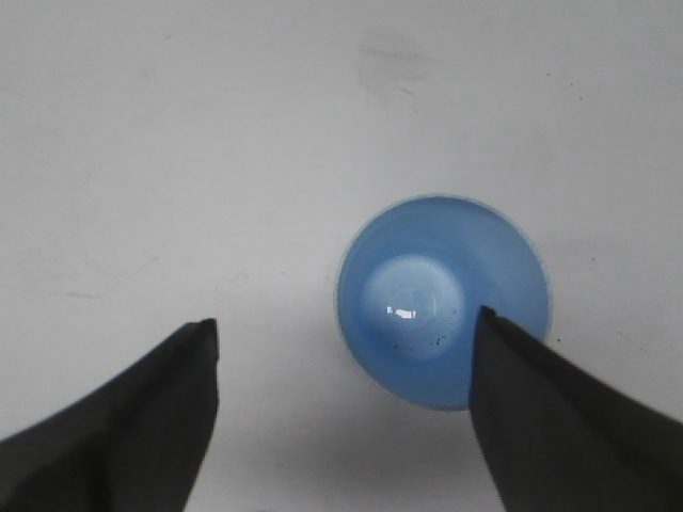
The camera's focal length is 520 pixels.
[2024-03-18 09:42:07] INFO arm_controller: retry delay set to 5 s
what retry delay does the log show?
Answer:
5 s
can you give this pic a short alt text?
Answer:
gripper above a round blue container
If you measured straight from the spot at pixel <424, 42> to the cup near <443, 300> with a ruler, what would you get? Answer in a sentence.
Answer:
A straight line from the spot at pixel <424, 42> to the cup near <443, 300> would be 141 mm long.
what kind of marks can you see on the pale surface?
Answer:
faint scuffs and small dark specks
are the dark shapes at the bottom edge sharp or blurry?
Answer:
blurry
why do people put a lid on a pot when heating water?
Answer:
it traps heat so the water boils faster.
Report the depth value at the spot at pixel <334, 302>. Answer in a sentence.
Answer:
Relative to the camera, the spot at pixel <334, 302> sits at a depth of 262 mm.
